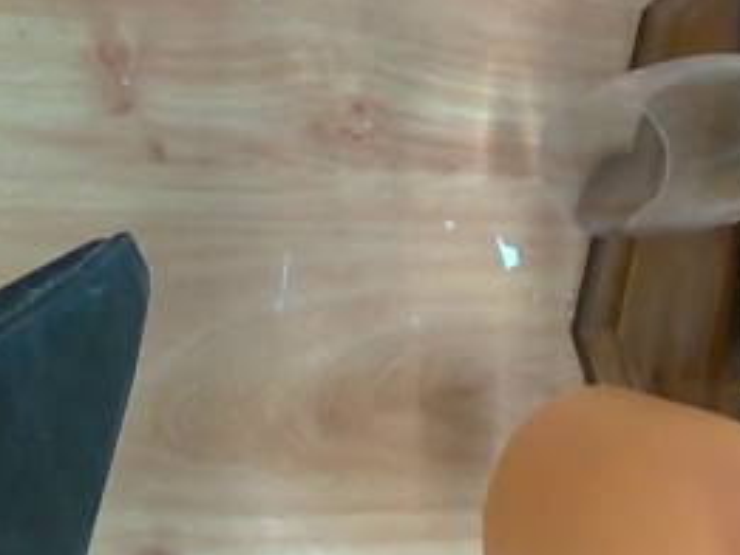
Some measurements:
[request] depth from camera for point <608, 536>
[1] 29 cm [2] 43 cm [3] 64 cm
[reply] [1] 29 cm
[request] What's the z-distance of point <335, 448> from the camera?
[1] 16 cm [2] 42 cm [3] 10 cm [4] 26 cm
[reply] [2] 42 cm
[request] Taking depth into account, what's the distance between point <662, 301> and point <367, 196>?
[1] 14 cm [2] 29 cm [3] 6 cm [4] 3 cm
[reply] [1] 14 cm
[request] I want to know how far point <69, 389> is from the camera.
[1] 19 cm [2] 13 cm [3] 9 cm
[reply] [2] 13 cm
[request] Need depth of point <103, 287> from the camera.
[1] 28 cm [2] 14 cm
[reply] [2] 14 cm
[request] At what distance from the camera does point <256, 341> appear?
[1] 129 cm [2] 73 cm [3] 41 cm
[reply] [3] 41 cm
